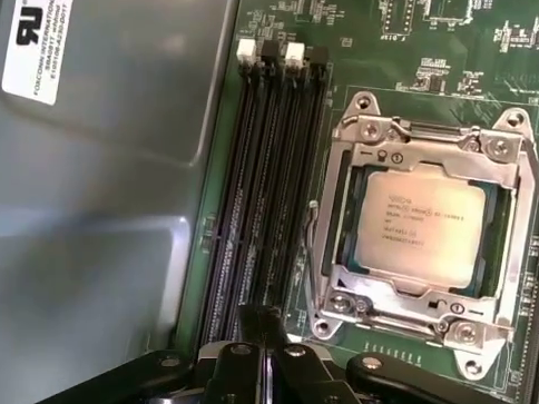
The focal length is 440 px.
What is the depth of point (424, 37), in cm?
17.6
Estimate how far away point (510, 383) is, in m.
0.158
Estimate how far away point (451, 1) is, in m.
0.174
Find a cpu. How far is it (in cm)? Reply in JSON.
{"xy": [423, 229], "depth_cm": 16.4}
